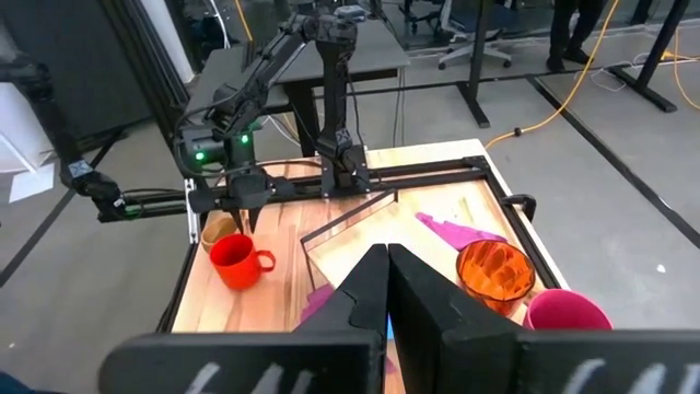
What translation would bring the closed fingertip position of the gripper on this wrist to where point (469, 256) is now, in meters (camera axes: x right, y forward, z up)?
(0.136, 0.357, -0.059)

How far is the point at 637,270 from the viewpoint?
169.0 cm

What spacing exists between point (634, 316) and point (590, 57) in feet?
8.924

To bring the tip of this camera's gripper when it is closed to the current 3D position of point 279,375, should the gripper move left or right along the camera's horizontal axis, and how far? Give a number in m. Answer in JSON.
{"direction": "left", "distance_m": 0.018}

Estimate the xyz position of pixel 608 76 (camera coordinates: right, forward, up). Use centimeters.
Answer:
(227.0, 318.6, 109.7)

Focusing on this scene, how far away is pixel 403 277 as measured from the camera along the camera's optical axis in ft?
0.272

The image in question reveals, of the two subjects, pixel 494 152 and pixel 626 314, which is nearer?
pixel 626 314

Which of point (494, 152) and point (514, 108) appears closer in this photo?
point (494, 152)

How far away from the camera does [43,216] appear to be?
230.4 cm

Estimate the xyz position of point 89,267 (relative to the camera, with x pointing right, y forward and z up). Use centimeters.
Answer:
(-147.8, 193.4, -38.6)

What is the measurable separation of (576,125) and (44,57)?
12.610ft

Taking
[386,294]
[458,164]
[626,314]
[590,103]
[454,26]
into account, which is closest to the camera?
[386,294]

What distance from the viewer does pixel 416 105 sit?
9.897 ft

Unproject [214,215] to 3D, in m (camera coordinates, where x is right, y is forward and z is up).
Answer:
(-0.367, 0.910, -0.046)

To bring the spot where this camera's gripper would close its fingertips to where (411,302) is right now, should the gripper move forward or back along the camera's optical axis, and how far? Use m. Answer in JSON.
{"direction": "back", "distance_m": 0.033}

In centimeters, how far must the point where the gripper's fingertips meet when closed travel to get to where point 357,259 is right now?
48.3

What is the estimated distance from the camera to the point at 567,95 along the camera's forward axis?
2.976 meters

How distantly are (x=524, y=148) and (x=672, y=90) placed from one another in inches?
63.46

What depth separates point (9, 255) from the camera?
6.725ft

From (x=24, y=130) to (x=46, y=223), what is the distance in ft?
2.978

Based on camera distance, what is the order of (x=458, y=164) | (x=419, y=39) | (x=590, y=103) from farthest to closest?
(x=419, y=39) > (x=590, y=103) > (x=458, y=164)

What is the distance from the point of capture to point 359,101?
313.0cm

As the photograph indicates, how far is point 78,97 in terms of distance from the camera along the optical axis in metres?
2.642

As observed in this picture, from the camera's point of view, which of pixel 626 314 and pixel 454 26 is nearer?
pixel 626 314

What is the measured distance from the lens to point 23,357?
1.563 metres

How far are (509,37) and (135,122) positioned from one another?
3717 millimetres

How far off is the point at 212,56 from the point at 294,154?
99.4 cm
